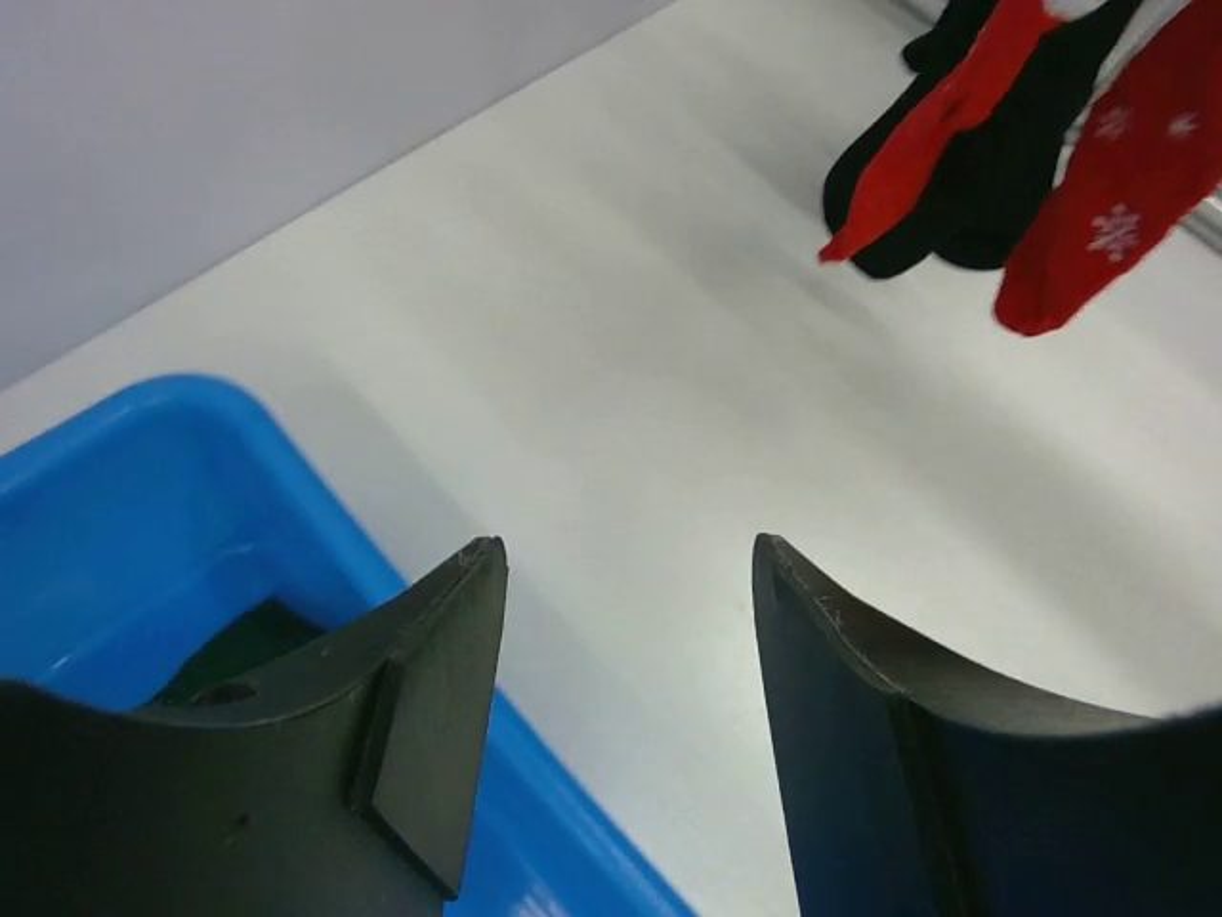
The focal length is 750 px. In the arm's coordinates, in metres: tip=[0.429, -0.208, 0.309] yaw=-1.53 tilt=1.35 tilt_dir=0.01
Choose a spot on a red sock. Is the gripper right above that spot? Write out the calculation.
Red sock: at (1148, 153)
Where the gripper would land: (567, 739)
Offset right in the picture ≈ 0.204 m
Offset up in the picture ≈ 0.181 m
Picture right, in the arm's axes = (cos(yaw), sin(yaw)) = (cos(-1.53), sin(-1.53)) = (0.041, -0.999)
Picture up, in the arm's axes = (-sin(yaw), cos(yaw)) = (0.999, 0.041)
Move = offset right × picture right + offset up × picture up = 0.204 × (0.041, -0.999) + 0.181 × (0.999, 0.041) = (0.189, -0.196) m
New position = tip + move = (0.429, -0.208) + (0.189, -0.196) = (0.618, -0.404) m
Distance to move = √(0.189² + (-0.196)²) = 0.272 m
Lined up (within 0.02 m)? 0.272 ≥ 0.02, so no
